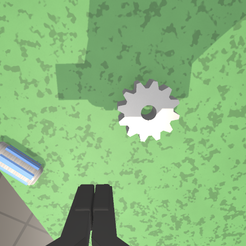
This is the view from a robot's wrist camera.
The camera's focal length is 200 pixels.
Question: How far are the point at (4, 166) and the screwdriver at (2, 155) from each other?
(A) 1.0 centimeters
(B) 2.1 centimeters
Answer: (A) 1.0 centimeters

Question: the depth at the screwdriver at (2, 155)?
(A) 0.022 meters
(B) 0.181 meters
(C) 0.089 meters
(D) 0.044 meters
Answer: (B) 0.181 meters

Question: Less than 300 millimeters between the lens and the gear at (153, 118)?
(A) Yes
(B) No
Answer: (A) Yes

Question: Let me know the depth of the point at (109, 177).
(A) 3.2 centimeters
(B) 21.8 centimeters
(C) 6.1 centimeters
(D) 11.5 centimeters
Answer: (B) 21.8 centimeters

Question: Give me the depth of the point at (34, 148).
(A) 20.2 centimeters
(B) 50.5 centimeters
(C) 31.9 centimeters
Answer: (A) 20.2 centimeters

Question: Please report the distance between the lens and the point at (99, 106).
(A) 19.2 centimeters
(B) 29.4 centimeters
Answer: (A) 19.2 centimeters

